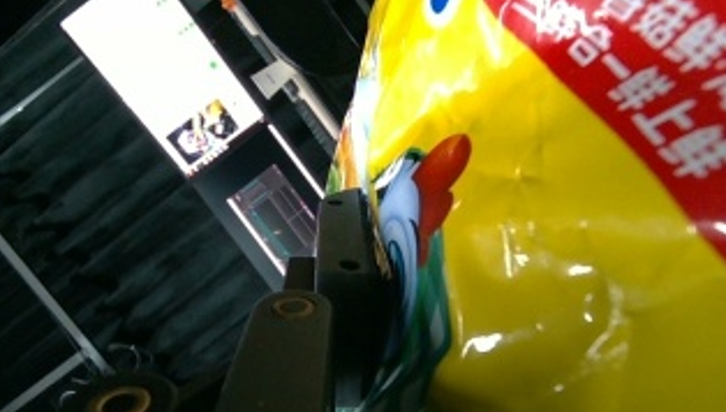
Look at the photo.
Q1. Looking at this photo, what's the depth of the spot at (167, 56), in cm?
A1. 176.0 centimeters.

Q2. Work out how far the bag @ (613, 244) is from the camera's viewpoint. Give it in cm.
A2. 5.7 centimeters.

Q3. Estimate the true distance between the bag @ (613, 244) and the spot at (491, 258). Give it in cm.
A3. 1.5 centimeters.

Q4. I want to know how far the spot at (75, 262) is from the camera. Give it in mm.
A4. 2150 millimeters.

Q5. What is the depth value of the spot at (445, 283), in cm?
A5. 7.2 centimeters.

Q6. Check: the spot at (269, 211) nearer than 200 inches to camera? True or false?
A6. True.

